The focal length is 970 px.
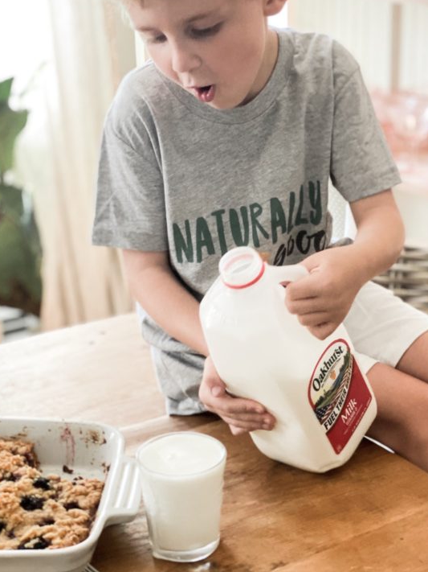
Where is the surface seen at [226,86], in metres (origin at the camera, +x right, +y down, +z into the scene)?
(0.01, -0.22, 1.10)

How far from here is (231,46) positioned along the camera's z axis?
3.49 feet

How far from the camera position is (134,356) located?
146cm

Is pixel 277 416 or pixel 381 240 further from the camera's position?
pixel 381 240

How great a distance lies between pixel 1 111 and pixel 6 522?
1673 millimetres

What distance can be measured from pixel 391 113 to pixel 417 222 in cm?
49

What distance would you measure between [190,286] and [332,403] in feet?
1.23

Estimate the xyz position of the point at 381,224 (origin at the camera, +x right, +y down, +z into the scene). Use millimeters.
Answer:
(206, -76, 1190)

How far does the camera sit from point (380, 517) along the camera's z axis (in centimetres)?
92

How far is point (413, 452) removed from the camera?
3.61 ft

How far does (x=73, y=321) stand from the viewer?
2.75 m

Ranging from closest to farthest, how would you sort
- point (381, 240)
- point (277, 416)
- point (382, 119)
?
1. point (277, 416)
2. point (381, 240)
3. point (382, 119)

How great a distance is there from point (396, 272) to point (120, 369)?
0.49 meters

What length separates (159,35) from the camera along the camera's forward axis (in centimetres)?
105

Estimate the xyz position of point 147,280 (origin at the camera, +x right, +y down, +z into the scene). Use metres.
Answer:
(-0.09, -0.01, 1.25)

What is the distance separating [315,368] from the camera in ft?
3.05

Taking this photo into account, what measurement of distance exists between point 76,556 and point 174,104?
0.62 m

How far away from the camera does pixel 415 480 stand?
979 millimetres

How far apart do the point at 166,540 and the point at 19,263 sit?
1.92 metres

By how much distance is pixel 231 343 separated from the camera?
92cm

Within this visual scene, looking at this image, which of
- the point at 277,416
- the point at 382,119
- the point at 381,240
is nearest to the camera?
the point at 277,416

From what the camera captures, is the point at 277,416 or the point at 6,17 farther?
the point at 6,17

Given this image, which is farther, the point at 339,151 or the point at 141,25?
the point at 339,151
